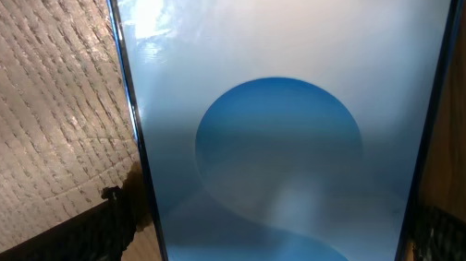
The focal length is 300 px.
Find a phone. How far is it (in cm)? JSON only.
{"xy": [284, 41], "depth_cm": 6.8}
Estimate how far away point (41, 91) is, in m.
0.08
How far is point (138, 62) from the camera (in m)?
0.07
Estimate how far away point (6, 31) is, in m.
0.08
